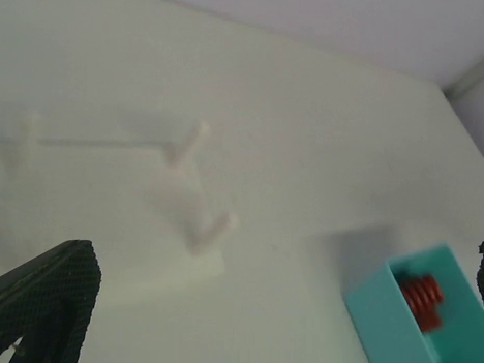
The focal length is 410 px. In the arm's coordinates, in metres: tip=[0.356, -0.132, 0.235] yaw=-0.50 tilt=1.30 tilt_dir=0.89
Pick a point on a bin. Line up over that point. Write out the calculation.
Bin: pixel (406, 325)
Where the gripper would land: below the image
Error right in the image ≈ 0.218 m
Error up in the image ≈ 0.074 m
Image right, in the arm's axes = (cos(yaw), sin(yaw)) = (cos(-0.50), sin(-0.50)) = (0.878, -0.479)
Image up, in the arm's axes = (-sin(yaw), cos(yaw)) = (0.479, 0.878)
Move = error right × image right + error up × image up = 0.218 × (0.878, -0.479) + 0.074 × (0.479, 0.878) = (0.227, -0.039) m
Target = tip + move = (0.356, -0.132) + (0.227, -0.039) = (0.583, -0.171) m
Distance to move = √(0.227² + (-0.039)²) = 0.230 m
Lined up before moving (within 0.02 m)? 0.230 ≥ 0.02, so no
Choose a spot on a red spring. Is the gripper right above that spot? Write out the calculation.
Red spring: pixel (422, 300)
Where the gripper would land: below the image
Error right in the image ≈ 0.278 m
Error up in the image ≈ 0.115 m
Image right, in the arm's axes = (cos(yaw), sin(yaw)) = (cos(-0.50), sin(-0.50)) = (0.878, -0.479)
Image up, in the arm's axes = (-sin(yaw), cos(yaw)) = (0.479, 0.878)
Move = error right × image right + error up × image up = 0.278 × (0.878, -0.479) + 0.115 × (0.479, 0.878) = (0.299, -0.032) m
Target = tip + move = (0.356, -0.132) + (0.299, -0.032) = (0.655, -0.164) m
Distance to move = √(0.299² + (-0.032)²) = 0.301 m
Lined up (within 0.02 m)? 0.301 ≥ 0.02, so no
